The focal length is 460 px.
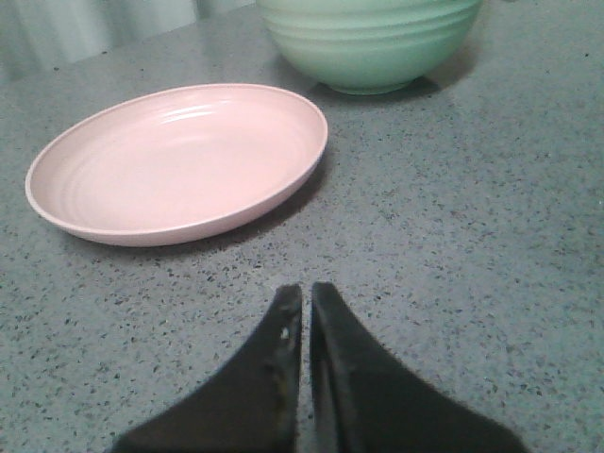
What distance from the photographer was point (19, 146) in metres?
0.400

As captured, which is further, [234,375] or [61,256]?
[61,256]

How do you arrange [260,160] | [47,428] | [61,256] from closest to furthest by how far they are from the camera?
[47,428], [61,256], [260,160]

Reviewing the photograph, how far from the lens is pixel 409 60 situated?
35.1 centimetres

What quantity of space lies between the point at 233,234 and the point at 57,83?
0.369 metres

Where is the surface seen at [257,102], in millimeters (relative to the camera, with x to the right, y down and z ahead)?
(-37, -85, 377)

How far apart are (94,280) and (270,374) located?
21.2cm

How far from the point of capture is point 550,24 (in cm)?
52.4

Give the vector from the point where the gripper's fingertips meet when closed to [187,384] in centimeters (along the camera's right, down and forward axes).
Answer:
(-4.9, 4.2, 8.2)

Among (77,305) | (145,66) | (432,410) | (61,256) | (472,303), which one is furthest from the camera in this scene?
(145,66)

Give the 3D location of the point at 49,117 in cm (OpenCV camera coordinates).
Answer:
(-24.0, -8.5, 44.5)

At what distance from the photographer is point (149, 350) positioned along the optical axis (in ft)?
0.703

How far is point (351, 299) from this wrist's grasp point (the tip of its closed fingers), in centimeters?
11.4

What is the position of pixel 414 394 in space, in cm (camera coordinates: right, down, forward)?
(1.6, 2.6, 6.6)

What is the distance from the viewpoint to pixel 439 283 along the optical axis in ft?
0.753

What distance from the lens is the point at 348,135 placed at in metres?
0.360

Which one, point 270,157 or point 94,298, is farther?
point 270,157

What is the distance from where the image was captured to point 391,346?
203 millimetres

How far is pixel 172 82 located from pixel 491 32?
35.4cm

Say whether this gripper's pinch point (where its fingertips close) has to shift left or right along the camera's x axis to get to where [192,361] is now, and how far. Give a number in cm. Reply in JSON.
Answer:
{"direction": "left", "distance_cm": 4.8}

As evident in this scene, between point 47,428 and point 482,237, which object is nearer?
point 47,428

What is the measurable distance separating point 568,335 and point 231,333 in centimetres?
14.7

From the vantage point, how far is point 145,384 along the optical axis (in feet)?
0.658

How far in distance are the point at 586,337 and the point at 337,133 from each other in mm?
222

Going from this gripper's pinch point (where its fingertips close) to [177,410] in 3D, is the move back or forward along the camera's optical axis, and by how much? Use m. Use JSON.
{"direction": "back", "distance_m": 0.055}

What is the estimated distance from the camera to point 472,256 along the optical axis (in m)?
0.243

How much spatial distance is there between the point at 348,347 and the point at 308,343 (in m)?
0.029
